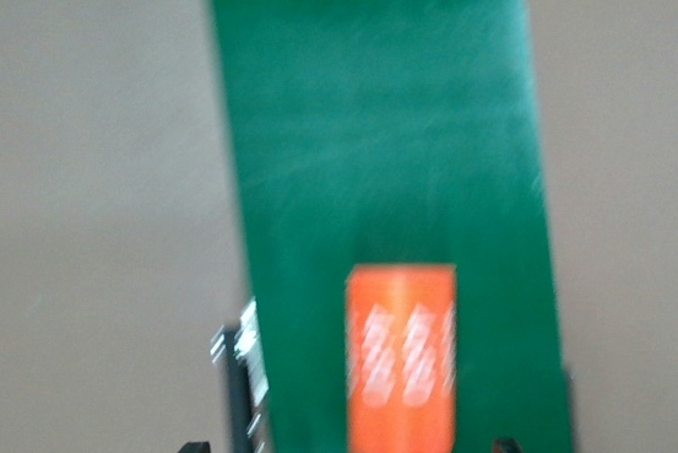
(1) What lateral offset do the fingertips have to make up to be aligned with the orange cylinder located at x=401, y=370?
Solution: Probably 1.7 cm right.
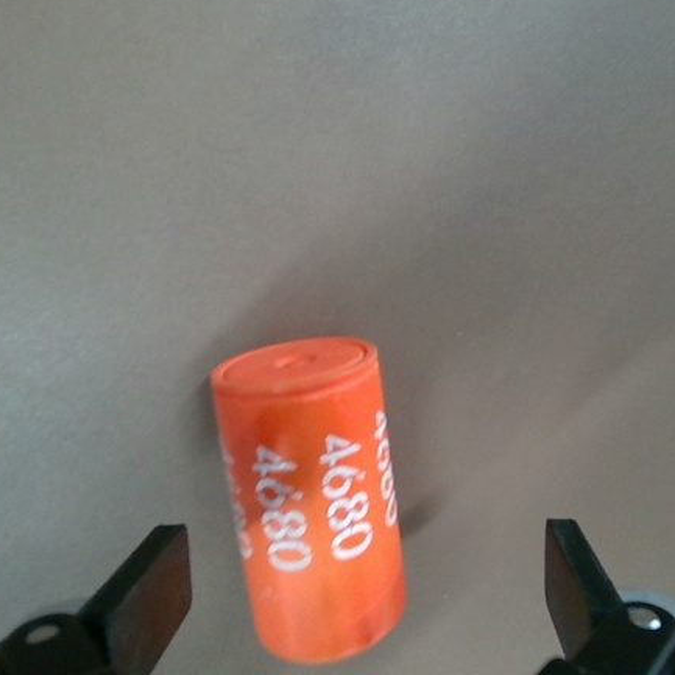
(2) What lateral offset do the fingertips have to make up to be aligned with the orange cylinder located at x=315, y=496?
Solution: Probably 1.4 cm left.
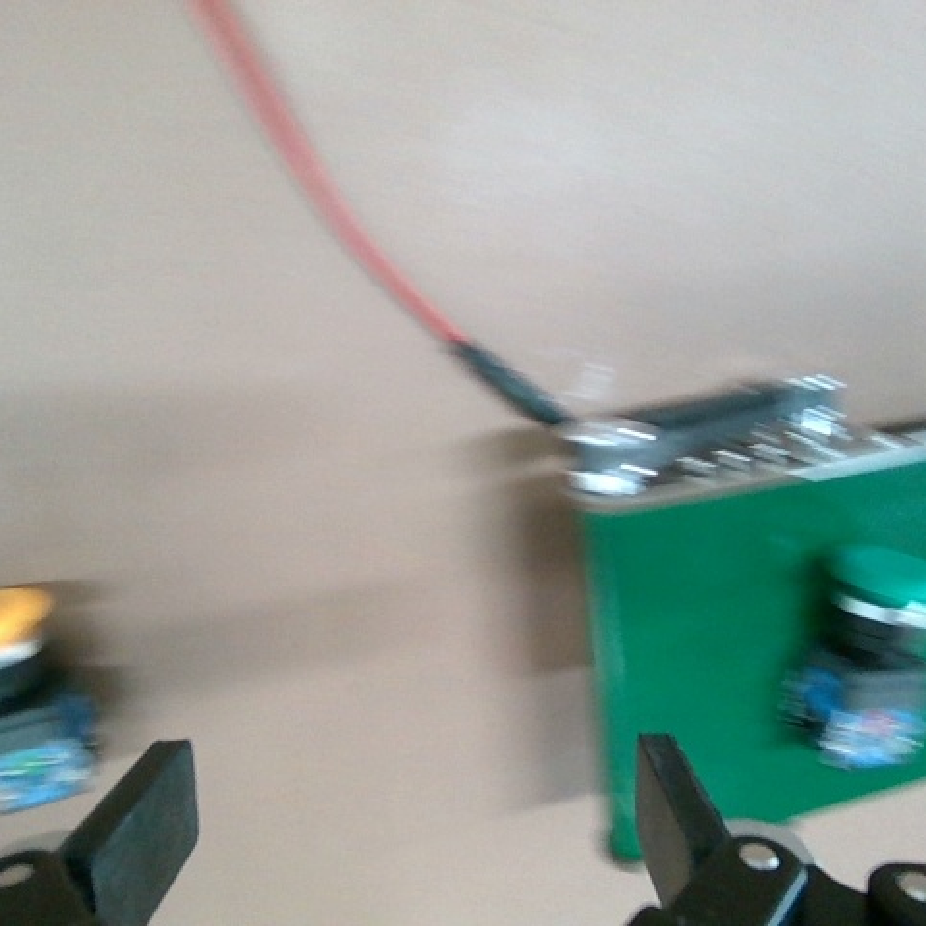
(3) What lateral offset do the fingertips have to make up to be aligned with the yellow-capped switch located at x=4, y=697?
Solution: Probably 15.8 cm left.
